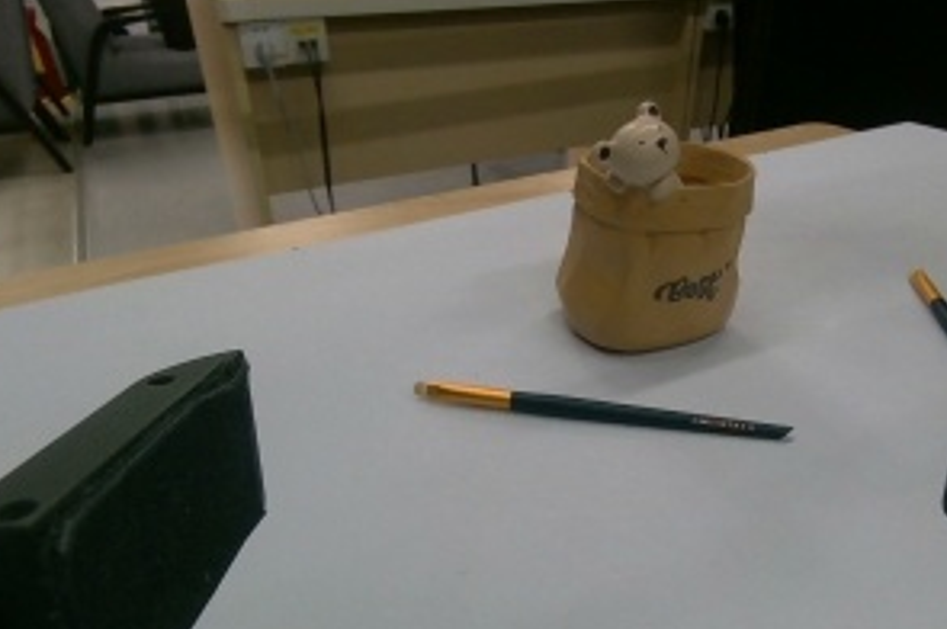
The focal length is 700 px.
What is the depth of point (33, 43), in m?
3.38
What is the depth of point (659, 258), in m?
0.29
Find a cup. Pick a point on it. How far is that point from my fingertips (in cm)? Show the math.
Where the fingertips would meet: pixel (591, 381), depth: about 11.2 cm
Cup: pixel (656, 248), depth: about 28.9 cm
Ahead = object depth - fingertip depth = 28.9 - 11.2 = 17.7 cm
Right of the fingertips: about 4.3 cm
Down from the fingertips: about -5.2 cm
Total distance = sqrt(ahead^2 + right^2 + down^2) = sqrt(17.7^2 + 4.3^2 + (-5.2)^2) = 18.9 cm
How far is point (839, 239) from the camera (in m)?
0.43
